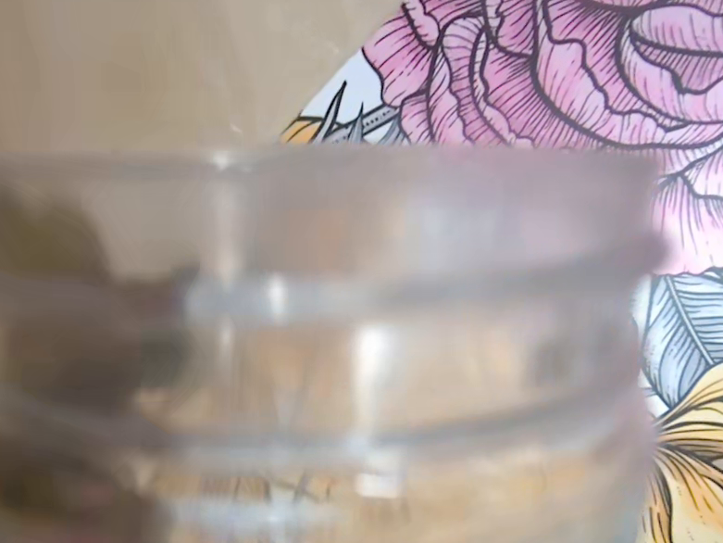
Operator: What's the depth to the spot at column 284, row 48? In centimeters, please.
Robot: In camera coordinates, the spot at column 284, row 48 has a depth of 15.3 cm.
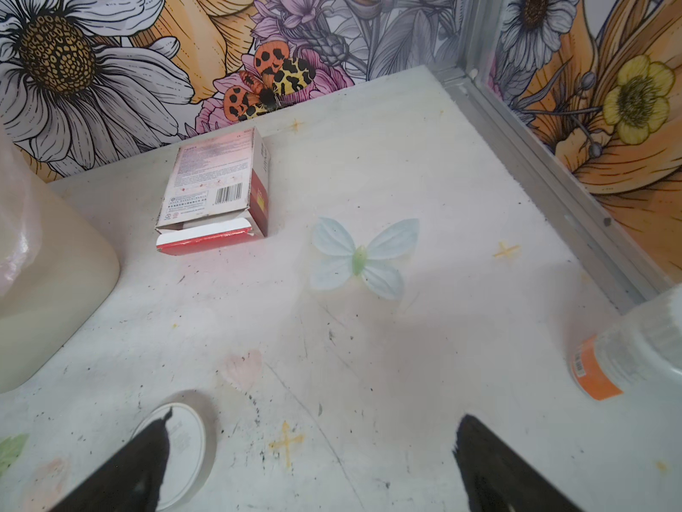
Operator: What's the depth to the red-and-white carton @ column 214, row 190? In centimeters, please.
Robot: In camera coordinates, the red-and-white carton @ column 214, row 190 has a depth of 29.5 cm.
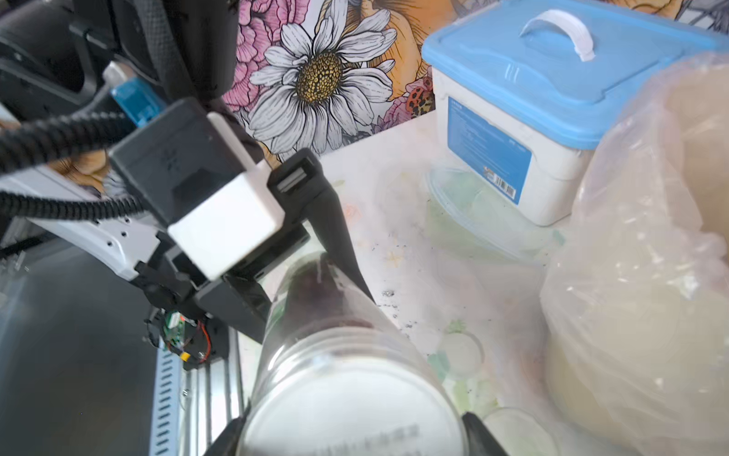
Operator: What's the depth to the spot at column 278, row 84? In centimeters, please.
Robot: In camera coordinates, the spot at column 278, row 84 has a depth of 59.7 cm.
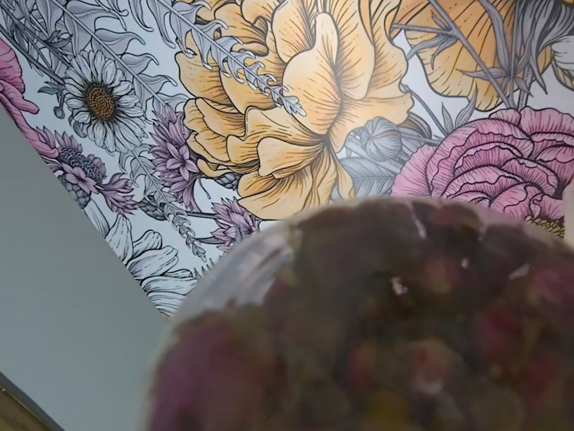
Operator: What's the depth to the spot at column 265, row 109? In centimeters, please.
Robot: In camera coordinates, the spot at column 265, row 109 has a depth of 51.7 cm.
